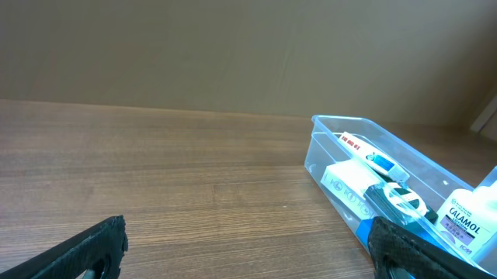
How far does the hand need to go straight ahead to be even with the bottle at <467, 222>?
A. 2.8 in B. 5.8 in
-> B
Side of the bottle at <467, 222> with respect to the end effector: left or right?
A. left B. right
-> B
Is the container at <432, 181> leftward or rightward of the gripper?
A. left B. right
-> B
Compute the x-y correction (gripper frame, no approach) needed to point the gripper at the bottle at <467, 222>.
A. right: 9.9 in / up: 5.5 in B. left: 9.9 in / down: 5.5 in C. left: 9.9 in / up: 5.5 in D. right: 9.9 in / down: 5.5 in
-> D
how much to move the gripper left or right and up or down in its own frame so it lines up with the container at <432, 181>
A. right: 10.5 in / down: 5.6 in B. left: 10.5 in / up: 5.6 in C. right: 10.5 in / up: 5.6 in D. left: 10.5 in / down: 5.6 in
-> A
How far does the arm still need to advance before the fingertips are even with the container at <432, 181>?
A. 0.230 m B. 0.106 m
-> A
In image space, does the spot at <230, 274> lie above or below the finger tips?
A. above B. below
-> B
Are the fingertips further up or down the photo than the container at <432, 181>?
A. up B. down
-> B
